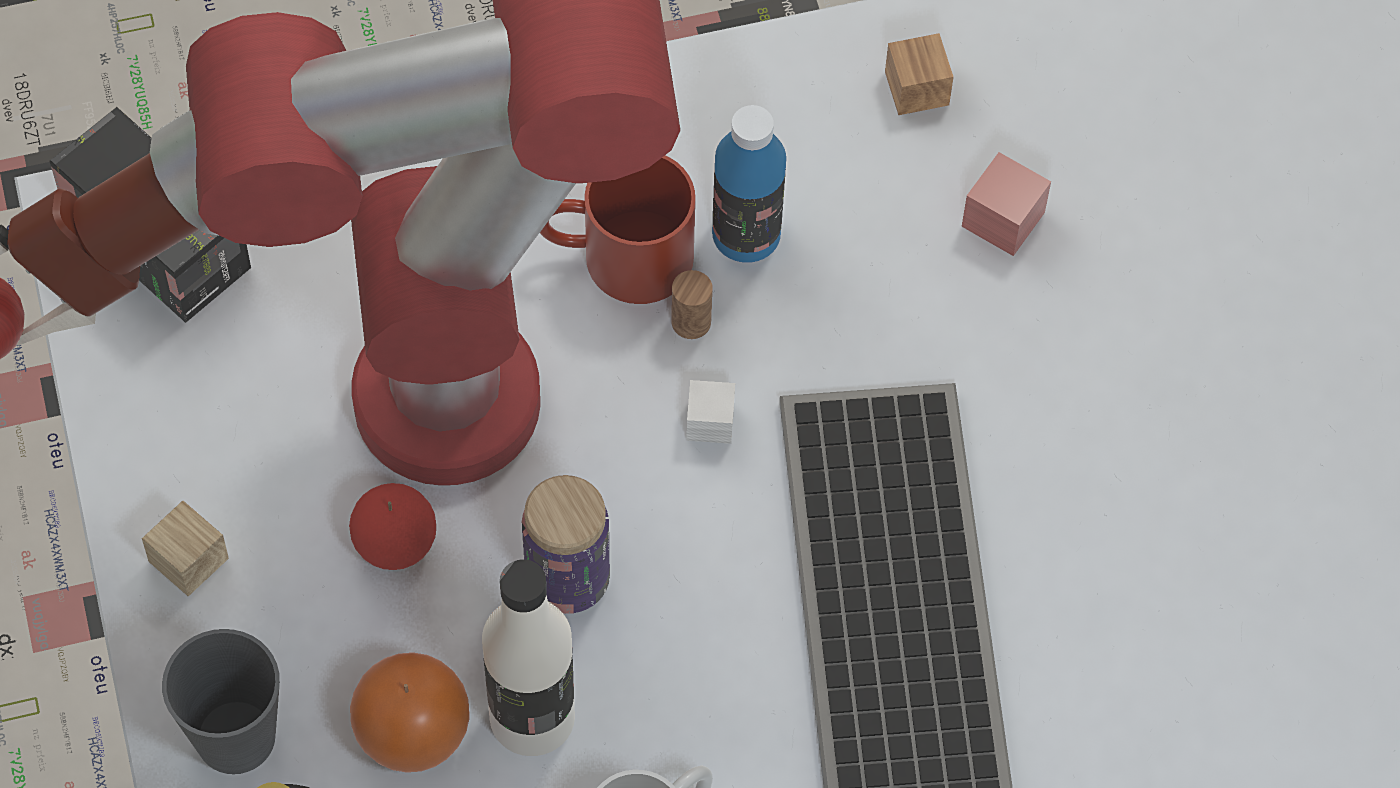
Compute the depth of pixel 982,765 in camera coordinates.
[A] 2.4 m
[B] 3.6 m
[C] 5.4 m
[A]
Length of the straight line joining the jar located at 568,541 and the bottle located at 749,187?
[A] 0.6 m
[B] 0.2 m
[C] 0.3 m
[C]
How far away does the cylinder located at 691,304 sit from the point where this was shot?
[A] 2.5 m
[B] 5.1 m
[A]
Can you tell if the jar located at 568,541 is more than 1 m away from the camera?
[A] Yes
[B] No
[A]
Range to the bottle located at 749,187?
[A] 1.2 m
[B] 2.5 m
[B]
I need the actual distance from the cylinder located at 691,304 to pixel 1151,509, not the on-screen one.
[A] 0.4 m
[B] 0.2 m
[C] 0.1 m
[A]
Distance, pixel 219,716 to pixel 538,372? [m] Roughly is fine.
0.3 m
